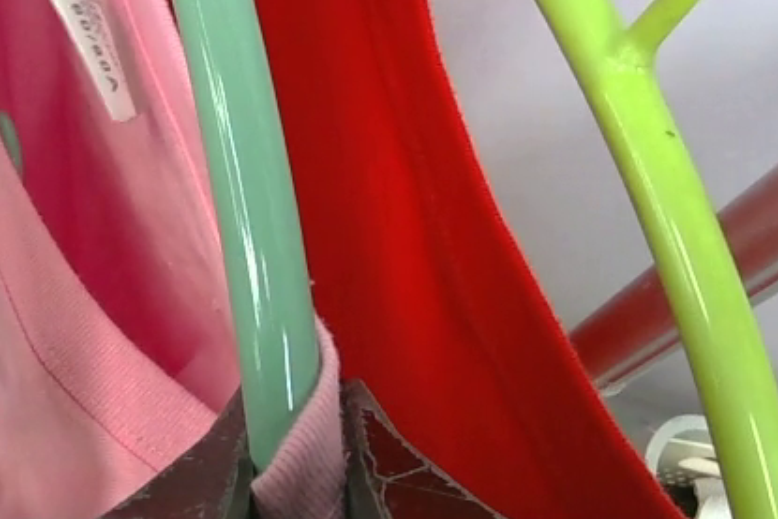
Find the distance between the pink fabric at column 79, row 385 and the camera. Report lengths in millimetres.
147
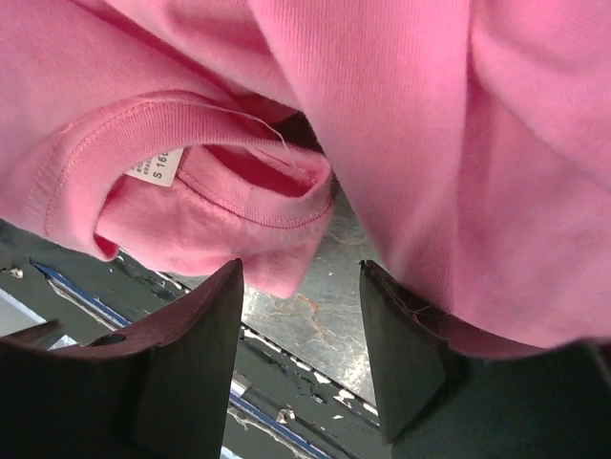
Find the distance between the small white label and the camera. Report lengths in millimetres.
133
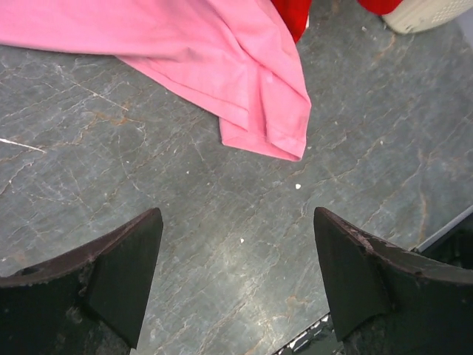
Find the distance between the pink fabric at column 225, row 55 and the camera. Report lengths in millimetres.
319
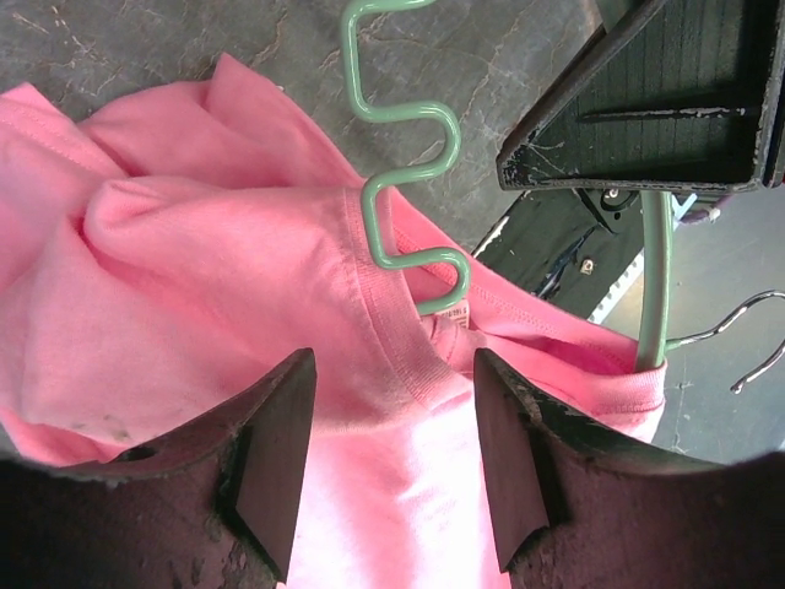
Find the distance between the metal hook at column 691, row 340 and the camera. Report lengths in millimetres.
420
